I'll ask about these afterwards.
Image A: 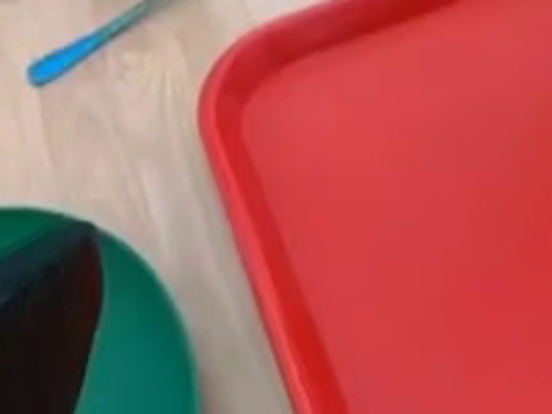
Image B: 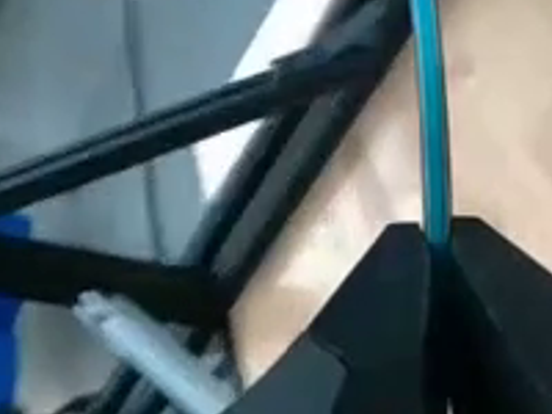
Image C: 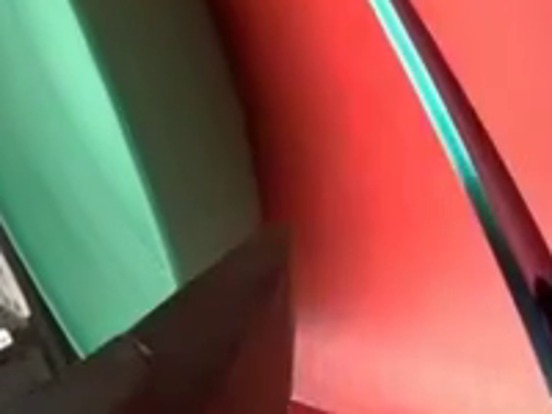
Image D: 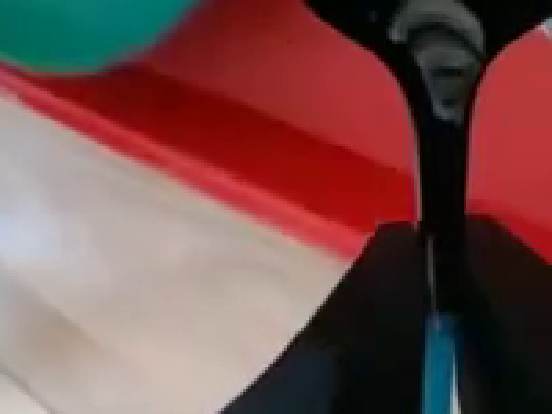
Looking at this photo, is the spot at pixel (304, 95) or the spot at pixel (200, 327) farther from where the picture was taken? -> The spot at pixel (200, 327).
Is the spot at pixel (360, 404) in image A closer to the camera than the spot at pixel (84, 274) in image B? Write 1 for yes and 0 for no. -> 1
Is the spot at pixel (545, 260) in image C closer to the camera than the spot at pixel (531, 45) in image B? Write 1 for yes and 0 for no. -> 1
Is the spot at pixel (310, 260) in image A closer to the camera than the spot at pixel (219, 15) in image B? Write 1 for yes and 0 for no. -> 1
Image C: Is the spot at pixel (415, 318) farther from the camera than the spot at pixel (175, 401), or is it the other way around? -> The spot at pixel (415, 318).
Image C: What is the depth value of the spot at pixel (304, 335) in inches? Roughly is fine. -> 10 in.
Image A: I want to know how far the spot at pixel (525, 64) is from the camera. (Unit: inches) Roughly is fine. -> 20 in.
